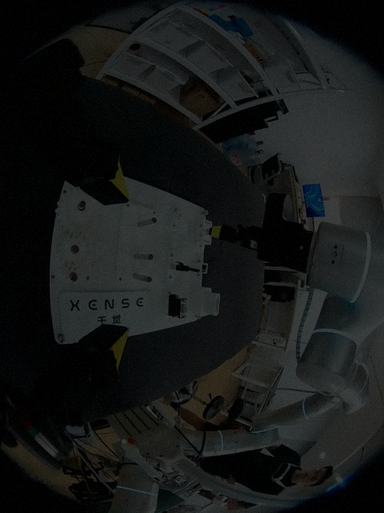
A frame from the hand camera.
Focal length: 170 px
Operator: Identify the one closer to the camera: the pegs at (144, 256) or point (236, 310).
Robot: the pegs at (144, 256)
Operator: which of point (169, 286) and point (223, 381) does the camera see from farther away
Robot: point (223, 381)
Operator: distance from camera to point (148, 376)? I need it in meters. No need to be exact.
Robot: 0.28 metres
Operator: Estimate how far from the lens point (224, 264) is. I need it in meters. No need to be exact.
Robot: 0.46 metres
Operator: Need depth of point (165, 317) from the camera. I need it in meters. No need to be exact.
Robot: 0.31 metres
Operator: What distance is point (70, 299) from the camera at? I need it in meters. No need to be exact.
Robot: 0.18 metres
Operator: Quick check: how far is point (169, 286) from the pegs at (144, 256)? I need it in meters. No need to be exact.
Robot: 0.10 metres
